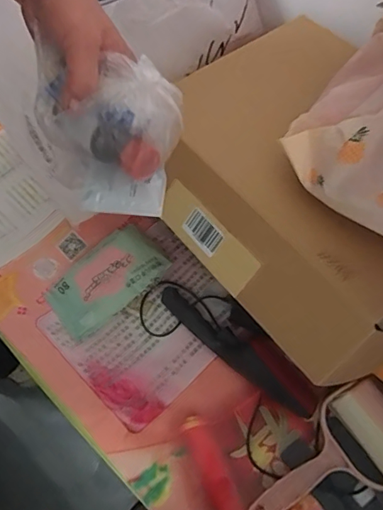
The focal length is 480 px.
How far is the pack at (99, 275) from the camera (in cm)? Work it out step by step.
Edge pixels: (60, 323), (152, 242)
Actual size ≈ 17.0 cm
Size in pixels = √((152 - 60)² + (323 - 242)²) = 123 px
Depth = focal length · actual size / size in pixels = 480 · 17.0 / 123 = 66.3 cm
